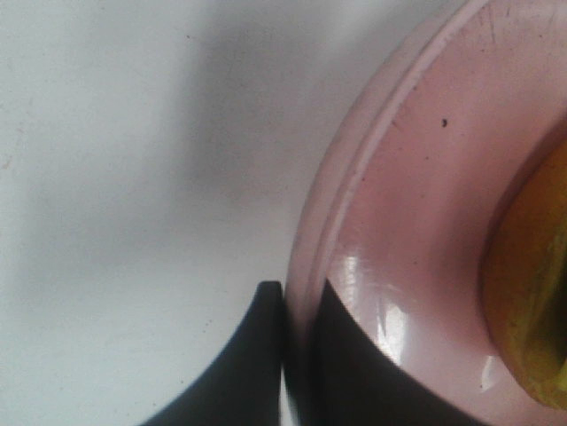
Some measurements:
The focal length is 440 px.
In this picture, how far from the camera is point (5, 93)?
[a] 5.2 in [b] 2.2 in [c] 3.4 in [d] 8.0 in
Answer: a
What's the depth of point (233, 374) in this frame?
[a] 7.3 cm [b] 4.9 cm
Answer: a
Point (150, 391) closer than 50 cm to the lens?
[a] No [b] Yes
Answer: b
